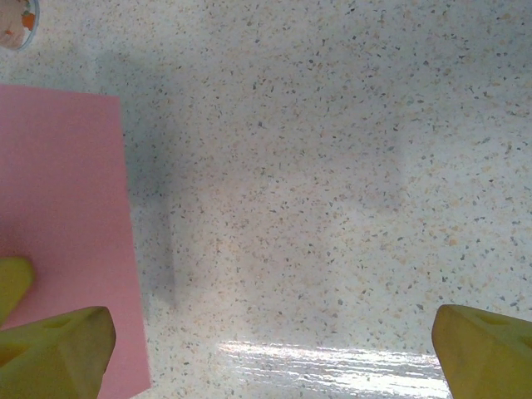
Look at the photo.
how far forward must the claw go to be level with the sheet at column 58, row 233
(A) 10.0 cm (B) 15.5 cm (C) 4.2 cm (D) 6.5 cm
D

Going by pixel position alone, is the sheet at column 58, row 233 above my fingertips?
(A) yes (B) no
A

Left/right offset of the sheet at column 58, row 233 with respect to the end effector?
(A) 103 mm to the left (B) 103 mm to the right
A

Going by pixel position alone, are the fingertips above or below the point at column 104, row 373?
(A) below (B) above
B

